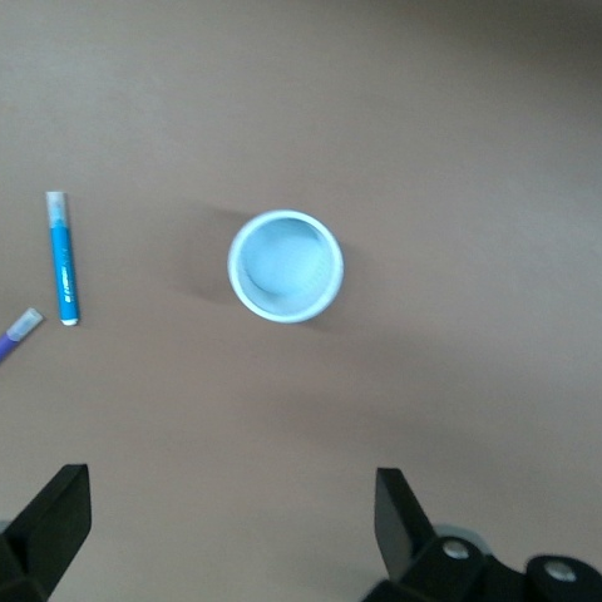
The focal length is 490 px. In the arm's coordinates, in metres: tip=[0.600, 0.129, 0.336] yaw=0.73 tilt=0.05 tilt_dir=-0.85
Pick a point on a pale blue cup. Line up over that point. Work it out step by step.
Pale blue cup: at (285, 256)
Going straight down, the gripper lands at: (256, 307)
Gap right in the image ~ 0.030 m
Gap up in the image ~ 0.053 m
Image right, in the arm's axes = (cos(yaw), sin(yaw)) = (cos(0.73), sin(0.73)) = (0.745, 0.667)
Image up, in the arm's axes = (-sin(yaw), cos(yaw)) = (-0.667, 0.745)
Move = gap right * image right + gap up * image up = 0.030 * (0.745, 0.667) + 0.053 * (-0.667, 0.745) = (-0.013, 0.059) m
New position = tip + move = (0.600, 0.129) + (-0.013, 0.059) = (0.587, 0.188) m
Distance to move = sqrt((-0.013)**2 + 0.059**2) = 0.060 m
Lined up before moving (within 0.02 m)? 0.060 >= 0.02, so no
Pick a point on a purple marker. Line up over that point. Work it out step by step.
Purple marker: at (6, 344)
Going straight down, the gripper lands at: (256, 307)
Gap right in the image ~ -0.257 m
Gap up in the image ~ -0.033 m
Image right, in the arm's axes = (cos(yaw), sin(yaw)) = (cos(0.73), sin(0.73)) = (0.745, 0.667)
Image up, in the arm's axes = (-sin(yaw), cos(yaw)) = (-0.667, 0.745)
Move = gap right * image right + gap up * image up = -0.257 * (0.745, 0.667) + (-0.033) * (-0.667, 0.745) = (-0.169, -0.196) m
New position = tip + move = (0.600, 0.129) + (-0.169, -0.196) = (0.431, -0.067) m
Distance to move = sqrt((-0.169)**2 + (-0.196)**2) = 0.259 m
Lined up before moving (within 0.02 m)? 0.259 >= 0.02, so no
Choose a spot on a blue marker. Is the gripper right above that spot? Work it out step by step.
Blue marker: at (57, 201)
Going straight down, the gripper lands at: (256, 307)
Gap right in the image ~ -0.193 m
Gap up in the image ~ 0.110 m
Image right, in the arm's axes = (cos(yaw), sin(yaw)) = (cos(0.73), sin(0.73)) = (0.745, 0.667)
Image up, in the arm's axes = (-sin(yaw), cos(yaw)) = (-0.667, 0.745)
Move = gap right * image right + gap up * image up = -0.193 * (0.745, 0.667) + 0.110 * (-0.667, 0.745) = (-0.217, -0.047) m
New position = tip + move = (0.600, 0.129) + (-0.217, -0.047) = (0.383, 0.082) m
Distance to move = sqrt((-0.217)**2 + (-0.047)**2) = 0.222 m
Lined up (within 0.02 m)? 0.222 >= 0.02, so no
